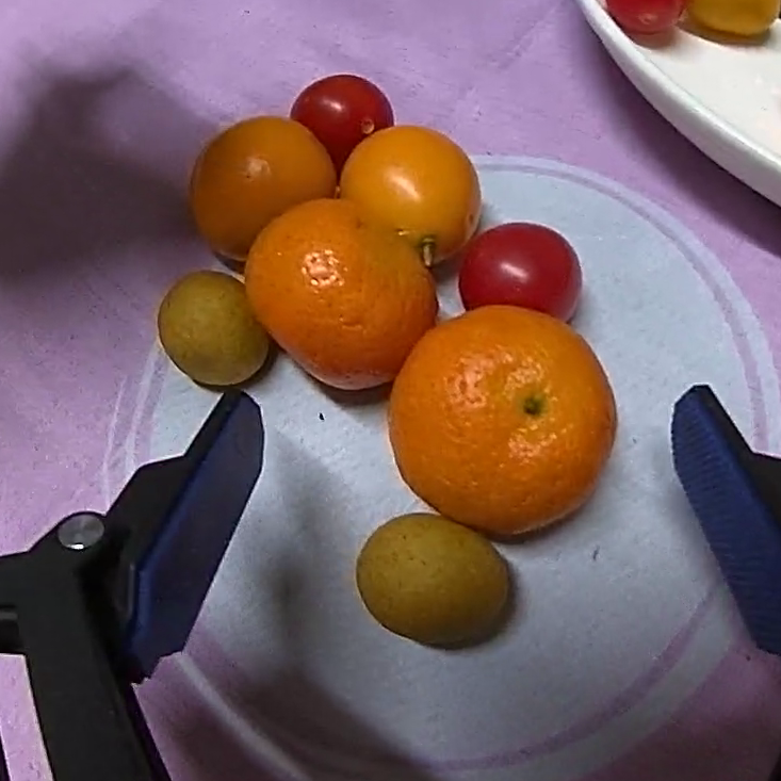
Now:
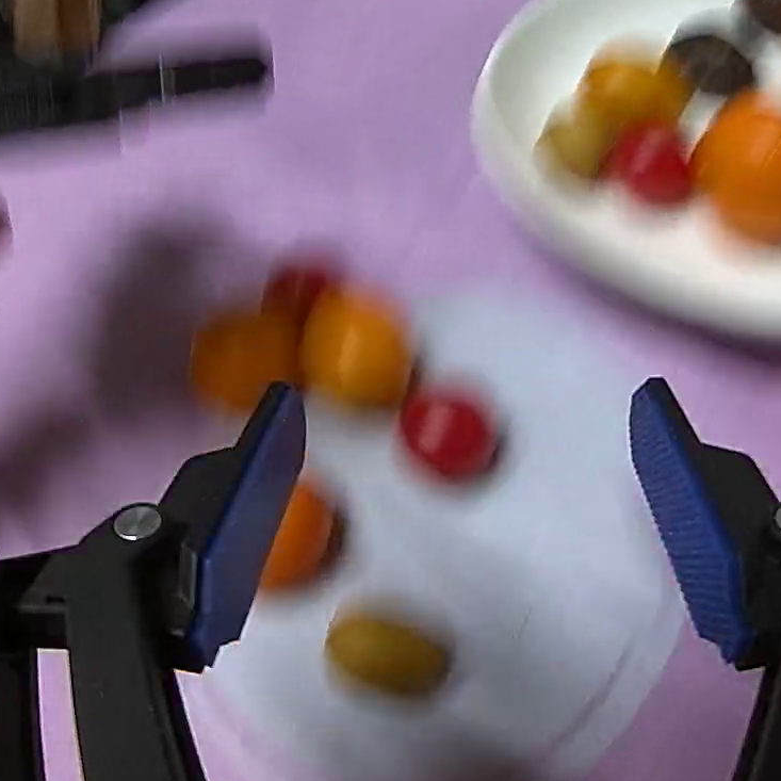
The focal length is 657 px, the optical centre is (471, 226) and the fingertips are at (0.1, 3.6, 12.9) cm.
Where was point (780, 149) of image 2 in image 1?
out of view
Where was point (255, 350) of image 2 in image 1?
[283, 175]
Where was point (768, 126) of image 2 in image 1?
out of view
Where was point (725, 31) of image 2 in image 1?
out of view
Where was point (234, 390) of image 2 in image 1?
[245, 222]
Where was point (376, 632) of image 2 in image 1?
[421, 551]
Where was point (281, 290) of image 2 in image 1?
[323, 114]
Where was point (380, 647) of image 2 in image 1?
[426, 567]
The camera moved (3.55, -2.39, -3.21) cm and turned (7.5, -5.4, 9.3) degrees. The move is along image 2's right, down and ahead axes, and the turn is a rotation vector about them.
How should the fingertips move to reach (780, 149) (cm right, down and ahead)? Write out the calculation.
Match in image 1: out of view, so can't triangulate
Estimated depth ≈ 18.1 cm
Right of the camera ≈ 9.3 cm
Down from the camera ≈ -2.3 cm
From the fingertips = (right, down, depth) − fingertips = (9.3, -2.3, 18.1) − (0.1, 3.6, 12.9) = (9.2, -5.9, 5.2) cm
Between the fingers? no
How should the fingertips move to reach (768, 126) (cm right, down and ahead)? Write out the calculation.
Match in image 1: out of view, so can't triangulate
Estimated depth ≈ 18.5 cm
Right of the camera ≈ 9.1 cm
Down from the camera ≈ -3.1 cm
From the fingertips = (right, down, depth) − fingertips = (9.1, -3.1, 18.5) − (0.1, 3.6, 12.9) = (9.0, -6.7, 5.6) cm
Between the fingers? no
